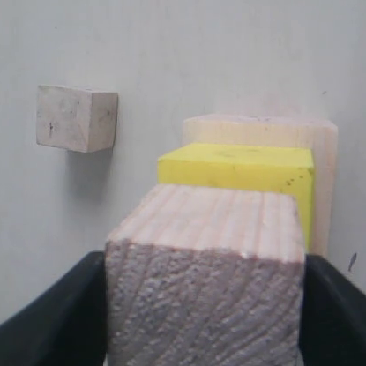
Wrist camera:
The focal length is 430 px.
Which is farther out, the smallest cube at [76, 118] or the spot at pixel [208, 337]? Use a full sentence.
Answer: Of the smallest cube at [76, 118] and the spot at pixel [208, 337], the more remote from the camera is the smallest cube at [76, 118].
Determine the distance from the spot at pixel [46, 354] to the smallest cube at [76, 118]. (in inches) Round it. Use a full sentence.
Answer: The Euclidean distance from the spot at pixel [46, 354] to the smallest cube at [76, 118] measures 9 in.
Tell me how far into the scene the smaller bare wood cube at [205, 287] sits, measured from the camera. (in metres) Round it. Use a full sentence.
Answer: Relative to the camera, the smaller bare wood cube at [205, 287] sits at a depth of 0.10 m.
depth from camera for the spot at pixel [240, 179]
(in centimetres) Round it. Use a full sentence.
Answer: The spot at pixel [240, 179] lies at roughly 16 cm from the camera.
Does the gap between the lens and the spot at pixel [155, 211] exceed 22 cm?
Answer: no
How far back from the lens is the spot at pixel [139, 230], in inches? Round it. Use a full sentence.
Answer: The estimated depth of the spot at pixel [139, 230] from the camera is 4 in.
